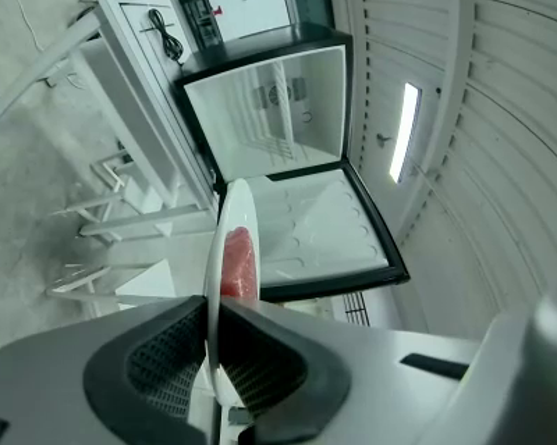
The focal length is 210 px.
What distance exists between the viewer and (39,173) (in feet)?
1.720

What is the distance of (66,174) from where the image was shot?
0.678 metres

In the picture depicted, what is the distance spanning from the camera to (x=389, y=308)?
354.6 centimetres

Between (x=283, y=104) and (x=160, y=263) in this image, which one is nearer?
(x=283, y=104)

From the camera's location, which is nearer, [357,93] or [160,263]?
[160,263]

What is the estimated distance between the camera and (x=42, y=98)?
47.7 centimetres

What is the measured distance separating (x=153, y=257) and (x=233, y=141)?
1115 mm

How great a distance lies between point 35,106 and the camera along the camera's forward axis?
1.477 feet

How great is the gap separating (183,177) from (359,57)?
3664 millimetres

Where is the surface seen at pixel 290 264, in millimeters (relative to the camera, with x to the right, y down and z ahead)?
(30, 102, 527)

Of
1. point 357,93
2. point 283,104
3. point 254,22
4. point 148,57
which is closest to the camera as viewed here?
point 148,57

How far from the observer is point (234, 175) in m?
0.732

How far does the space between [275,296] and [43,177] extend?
1.079 meters

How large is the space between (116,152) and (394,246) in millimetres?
1517

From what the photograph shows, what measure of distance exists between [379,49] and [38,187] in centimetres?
385.0

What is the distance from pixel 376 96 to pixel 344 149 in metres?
3.137

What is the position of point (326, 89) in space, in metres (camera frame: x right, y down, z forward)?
(0.171, -0.403, 0.599)

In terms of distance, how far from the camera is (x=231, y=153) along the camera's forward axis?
2.627 feet

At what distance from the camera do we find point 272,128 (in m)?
0.804

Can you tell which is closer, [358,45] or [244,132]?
[244,132]

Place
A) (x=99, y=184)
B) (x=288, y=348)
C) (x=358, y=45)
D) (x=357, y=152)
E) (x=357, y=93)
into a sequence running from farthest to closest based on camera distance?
(x=357, y=152) > (x=357, y=93) > (x=358, y=45) > (x=99, y=184) > (x=288, y=348)

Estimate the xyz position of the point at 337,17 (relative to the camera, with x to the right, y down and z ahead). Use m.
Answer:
(1.130, -2.943, 2.382)

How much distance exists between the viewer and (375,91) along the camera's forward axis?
2958mm
